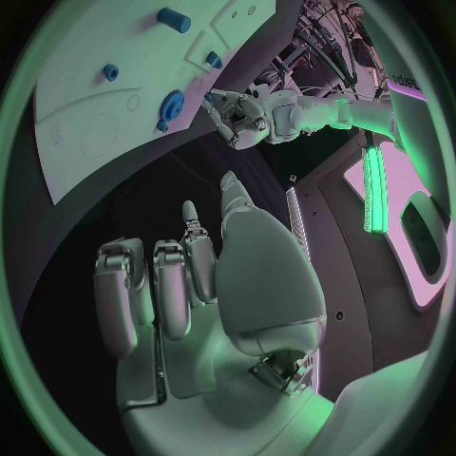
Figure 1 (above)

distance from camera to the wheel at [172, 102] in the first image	7.6 inches.
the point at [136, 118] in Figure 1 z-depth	6.1 inches.
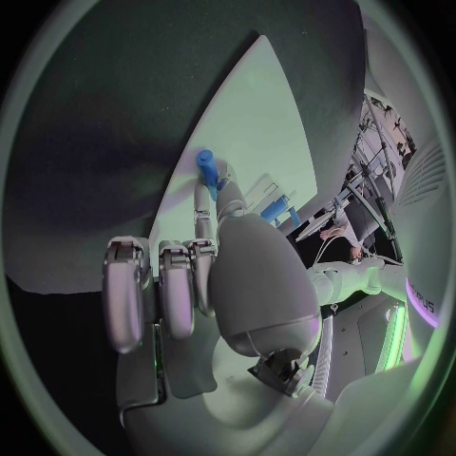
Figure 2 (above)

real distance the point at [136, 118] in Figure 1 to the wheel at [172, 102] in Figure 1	3.0 inches.
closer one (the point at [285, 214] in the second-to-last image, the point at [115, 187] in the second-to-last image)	The point at [115, 187] in the second-to-last image.
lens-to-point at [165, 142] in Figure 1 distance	12.9 inches.
